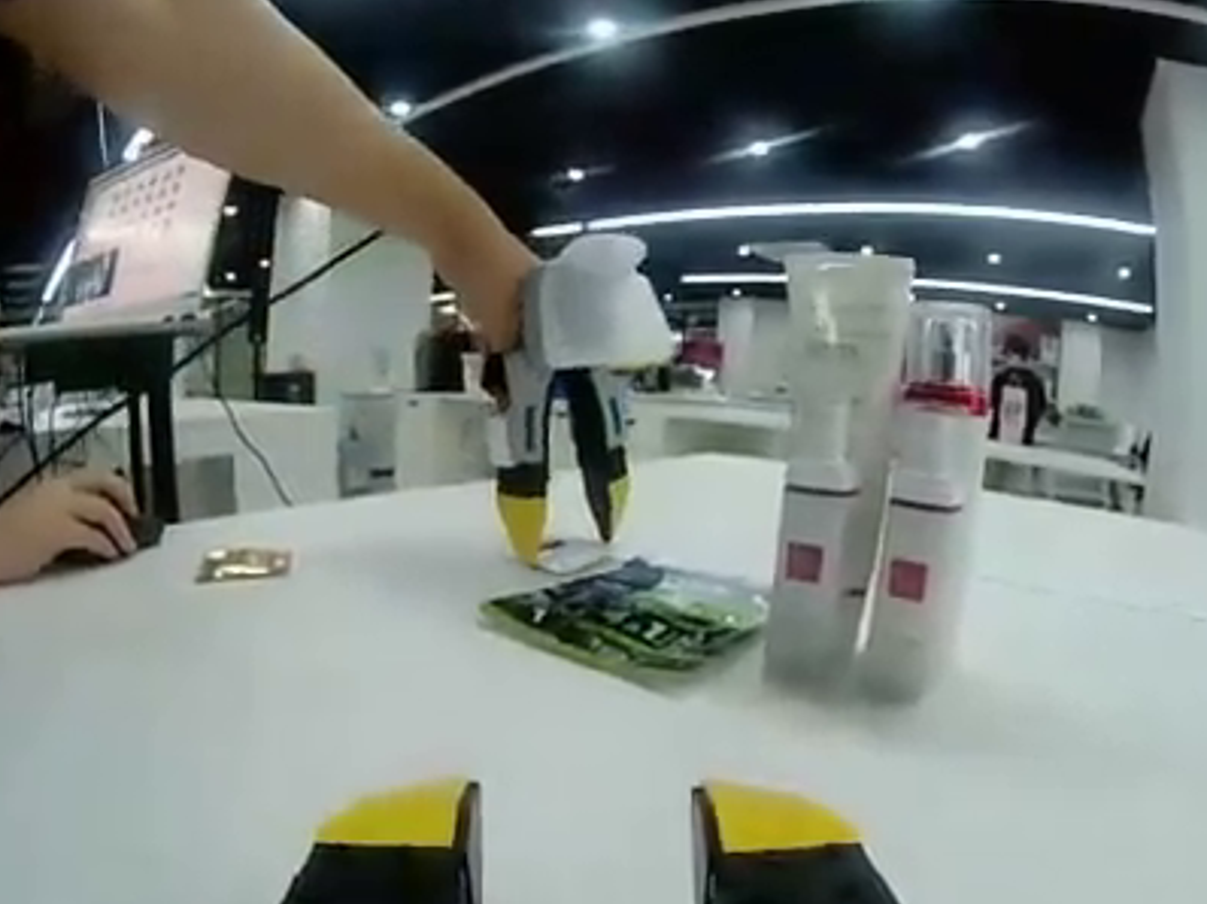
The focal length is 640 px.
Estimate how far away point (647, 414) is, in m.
2.85
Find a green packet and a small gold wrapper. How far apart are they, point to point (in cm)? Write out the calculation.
Green packet: at (650, 623), depth ≈ 32.1 cm
Small gold wrapper: at (247, 562), depth ≈ 38.4 cm
Gap in the image plane ≈ 25.9 cm
Depth gap = 38.4 - 32.1 = 6.3 cm
Distance = √(gap in the image plane² + depth gap²) = √(25.9² + 6.3²) = 26.7 cm
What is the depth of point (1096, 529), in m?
0.64
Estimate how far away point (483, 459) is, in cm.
383.1
